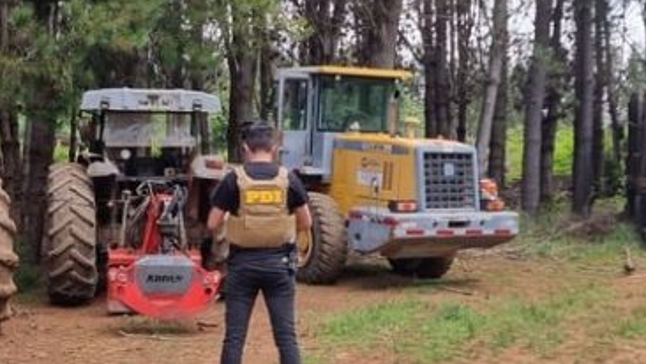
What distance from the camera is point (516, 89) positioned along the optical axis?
26537 mm

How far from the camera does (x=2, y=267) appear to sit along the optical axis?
24.7 feet

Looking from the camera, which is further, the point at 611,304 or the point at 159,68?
the point at 159,68

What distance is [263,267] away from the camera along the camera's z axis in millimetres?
6095

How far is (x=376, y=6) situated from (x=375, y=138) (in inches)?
221

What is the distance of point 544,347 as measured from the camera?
8577mm

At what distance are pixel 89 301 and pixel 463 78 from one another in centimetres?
1614

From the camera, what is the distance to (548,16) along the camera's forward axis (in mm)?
21791

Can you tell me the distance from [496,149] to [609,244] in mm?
7252

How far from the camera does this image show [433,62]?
2220 cm

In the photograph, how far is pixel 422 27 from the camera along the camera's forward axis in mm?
21916

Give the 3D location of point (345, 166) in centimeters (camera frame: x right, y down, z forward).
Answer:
(26, -18, 1308)

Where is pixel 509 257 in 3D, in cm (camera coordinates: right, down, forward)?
(273, 111, 1610)

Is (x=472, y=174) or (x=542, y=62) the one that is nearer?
(x=472, y=174)

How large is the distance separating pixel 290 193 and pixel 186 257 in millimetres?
3240

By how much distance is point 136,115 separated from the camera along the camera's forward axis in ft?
37.1

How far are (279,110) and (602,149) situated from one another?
15386 millimetres

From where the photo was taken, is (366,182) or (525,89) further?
(525,89)

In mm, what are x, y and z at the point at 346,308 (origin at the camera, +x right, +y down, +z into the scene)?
(230, 1251, 10688)

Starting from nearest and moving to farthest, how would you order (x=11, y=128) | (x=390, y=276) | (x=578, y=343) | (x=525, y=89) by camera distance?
(x=578, y=343), (x=390, y=276), (x=11, y=128), (x=525, y=89)

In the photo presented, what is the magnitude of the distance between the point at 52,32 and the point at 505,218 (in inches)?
218

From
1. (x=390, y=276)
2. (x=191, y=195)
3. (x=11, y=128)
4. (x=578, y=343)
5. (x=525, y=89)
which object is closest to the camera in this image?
(x=578, y=343)

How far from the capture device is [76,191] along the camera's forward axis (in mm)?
10252
